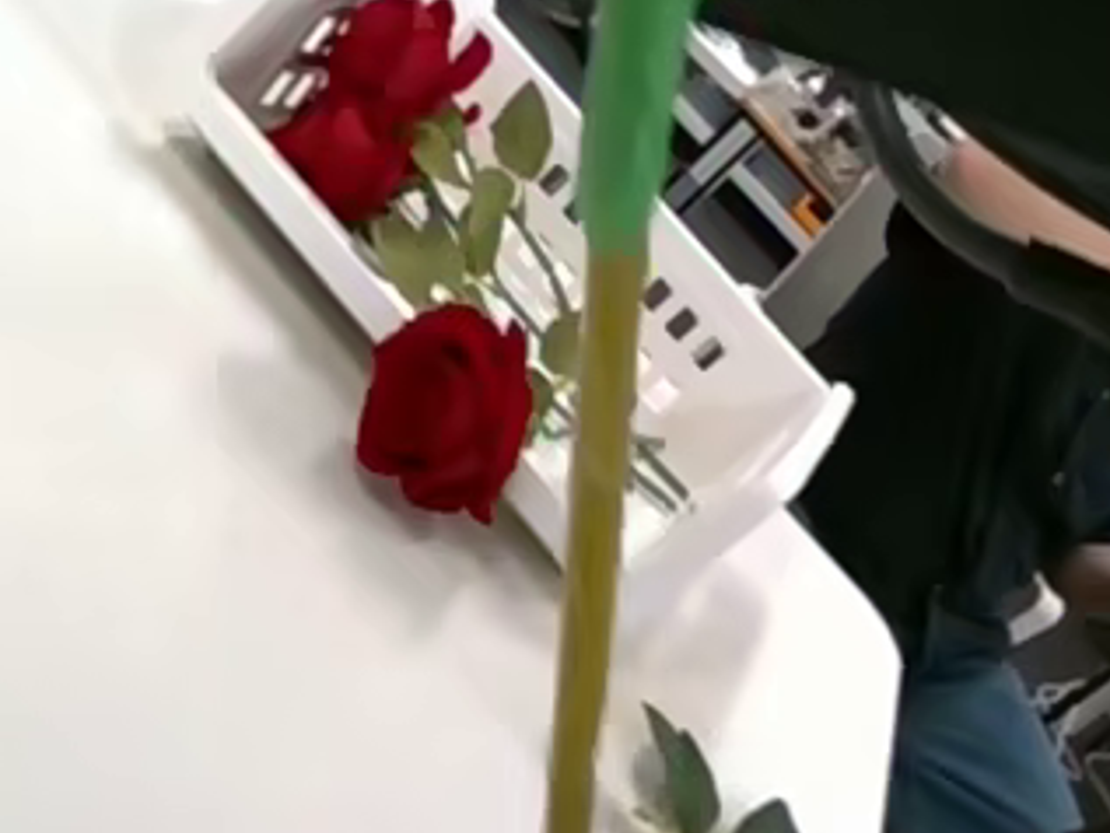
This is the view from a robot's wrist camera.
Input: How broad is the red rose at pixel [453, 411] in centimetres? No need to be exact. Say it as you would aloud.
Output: Seven centimetres.
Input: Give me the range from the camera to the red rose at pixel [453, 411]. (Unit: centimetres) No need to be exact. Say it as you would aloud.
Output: Fifty-eight centimetres.
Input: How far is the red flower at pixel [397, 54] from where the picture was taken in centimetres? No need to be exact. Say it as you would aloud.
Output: Seventy-two centimetres.
